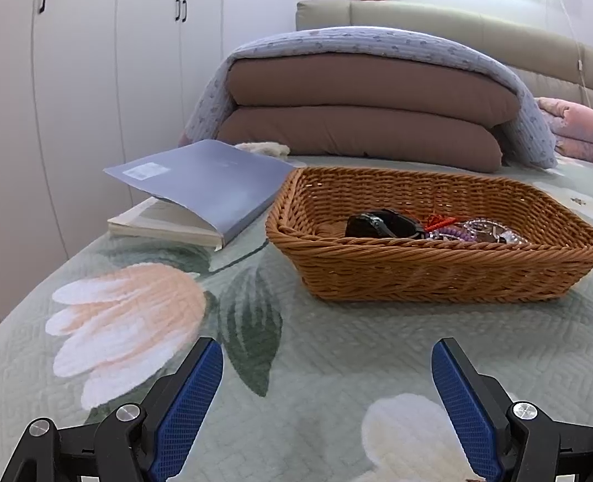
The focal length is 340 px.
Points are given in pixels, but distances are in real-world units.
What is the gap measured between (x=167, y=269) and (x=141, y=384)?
0.14 meters

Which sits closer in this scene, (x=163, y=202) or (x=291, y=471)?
(x=291, y=471)

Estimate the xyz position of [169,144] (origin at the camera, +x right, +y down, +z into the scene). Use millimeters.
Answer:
(-618, -462, 1525)

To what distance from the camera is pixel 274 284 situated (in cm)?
28.0

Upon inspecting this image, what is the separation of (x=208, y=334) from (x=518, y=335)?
224 mm

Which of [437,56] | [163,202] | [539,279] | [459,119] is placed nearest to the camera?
[539,279]

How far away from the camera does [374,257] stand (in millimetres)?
200

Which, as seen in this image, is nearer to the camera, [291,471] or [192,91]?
[291,471]

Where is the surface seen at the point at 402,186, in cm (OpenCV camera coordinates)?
(11.6, -6.0, 35.8)

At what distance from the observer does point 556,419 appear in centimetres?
13.7

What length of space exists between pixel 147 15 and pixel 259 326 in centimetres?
152.1

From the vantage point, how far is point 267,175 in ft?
1.59

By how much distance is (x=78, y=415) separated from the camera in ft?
0.52

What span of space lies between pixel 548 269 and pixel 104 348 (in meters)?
0.34

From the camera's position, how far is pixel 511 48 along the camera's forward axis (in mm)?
1287

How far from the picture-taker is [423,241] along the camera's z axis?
205 mm

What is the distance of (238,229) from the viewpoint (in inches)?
14.40

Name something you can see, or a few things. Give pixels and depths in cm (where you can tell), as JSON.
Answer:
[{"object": "book", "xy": [199, 189], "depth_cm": 38.0}, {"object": "black watch", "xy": [381, 224], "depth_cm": 24.5}, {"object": "orange-red cord", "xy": [439, 222]}, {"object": "brown wicker basket", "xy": [425, 269], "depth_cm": 21.8}]
